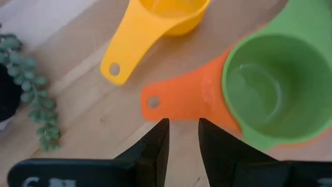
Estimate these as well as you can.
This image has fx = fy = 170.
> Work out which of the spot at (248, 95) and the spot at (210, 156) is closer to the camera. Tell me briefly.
Pretty sure it's the spot at (210, 156).
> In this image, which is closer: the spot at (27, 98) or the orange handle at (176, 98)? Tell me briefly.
Pretty sure it's the orange handle at (176, 98).
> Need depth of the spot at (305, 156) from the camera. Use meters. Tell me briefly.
0.161 m.
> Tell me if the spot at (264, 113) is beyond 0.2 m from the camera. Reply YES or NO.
NO.
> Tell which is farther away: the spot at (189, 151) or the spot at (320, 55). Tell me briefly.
Looks like the spot at (189, 151).
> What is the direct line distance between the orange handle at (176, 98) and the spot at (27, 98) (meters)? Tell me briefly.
About 0.139 m.
